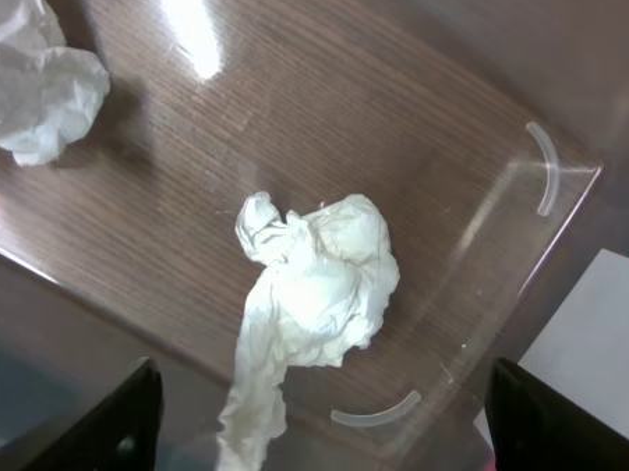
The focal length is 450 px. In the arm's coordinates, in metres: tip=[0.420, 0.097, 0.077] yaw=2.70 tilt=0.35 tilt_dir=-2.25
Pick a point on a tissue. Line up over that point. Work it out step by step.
Tissue: pixel (329, 278)
Spot straight below the gripper: (312, 306)
Offset right in the image ≈ 0.006 m
Offset up in the image ≈ 0.009 m
Image right, in the arm's axes = (cos(yaw), sin(yaw)) = (cos(2.70), sin(2.70)) = (-0.904, 0.427)
Image up, in the arm's axes = (-sin(yaw), cos(yaw)) = (-0.427, -0.904)
Move = offset right × image right + offset up × image up = 0.006 × (-0.904, 0.427) + 0.009 × (-0.427, -0.904) = (-0.009, -0.006) m
Goal = tip + move = (0.420, 0.097) + (-0.009, -0.006) = (0.411, 0.091) m
Distance to move = √((-0.009)² + (-0.006)²) = 0.011 m
Lined up before the move (within 0.02 m)? 0.011 < 0.02, so yes
